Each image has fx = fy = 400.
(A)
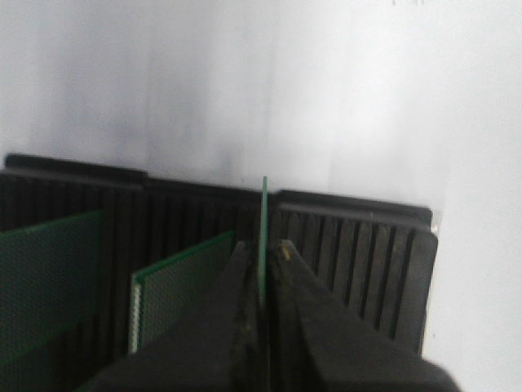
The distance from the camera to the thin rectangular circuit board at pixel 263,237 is 0.125 metres.
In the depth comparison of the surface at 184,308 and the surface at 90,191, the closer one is the surface at 184,308.
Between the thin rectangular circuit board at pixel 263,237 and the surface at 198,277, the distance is 0.083 metres.
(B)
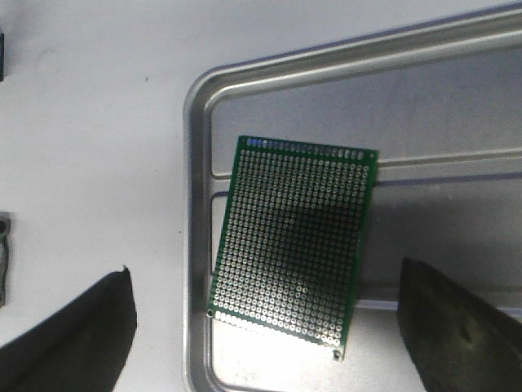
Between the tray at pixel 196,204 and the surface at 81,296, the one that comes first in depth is the surface at 81,296.
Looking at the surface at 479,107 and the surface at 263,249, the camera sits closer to the surface at 479,107.
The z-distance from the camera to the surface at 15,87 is 0.251 metres.
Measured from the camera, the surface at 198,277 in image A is 0.196 metres away.
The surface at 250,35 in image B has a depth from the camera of 0.185 metres.
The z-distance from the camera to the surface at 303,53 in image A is 0.248 metres.
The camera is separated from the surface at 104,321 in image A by 0.233 metres.
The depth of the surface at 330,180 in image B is 0.160 metres.
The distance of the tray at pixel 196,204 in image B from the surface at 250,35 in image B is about 0.081 metres.
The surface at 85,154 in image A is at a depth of 0.261 metres.
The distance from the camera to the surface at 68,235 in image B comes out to 0.220 metres.
